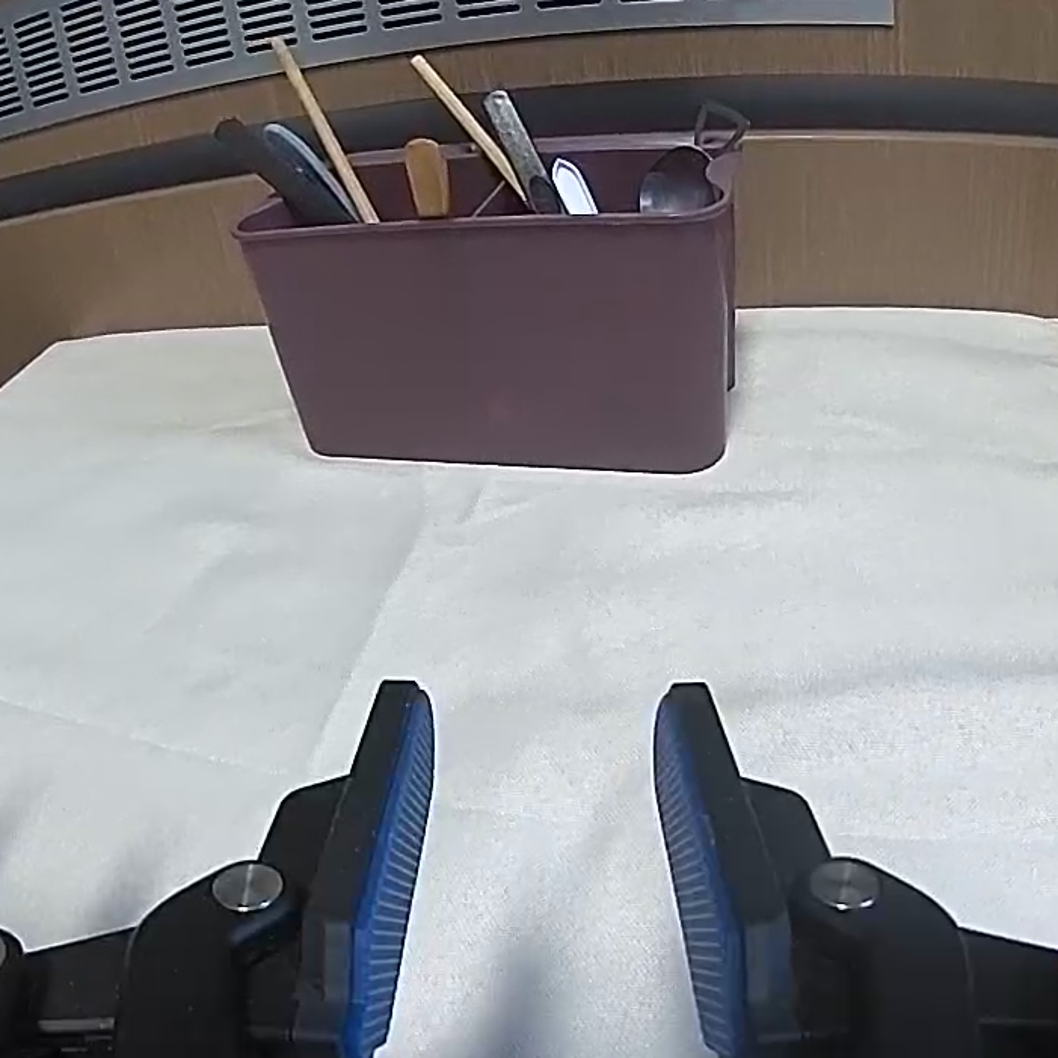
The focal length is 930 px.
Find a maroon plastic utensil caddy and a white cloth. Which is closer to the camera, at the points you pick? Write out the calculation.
Maroon plastic utensil caddy: at (500, 337), depth ≈ 33.3 cm
White cloth: at (927, 589), depth ≈ 28.1 cm
Depths: 28.1 < 33.3
Answer: white cloth
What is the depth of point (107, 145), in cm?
46.3
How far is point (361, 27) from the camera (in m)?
0.406
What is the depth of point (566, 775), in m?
0.245
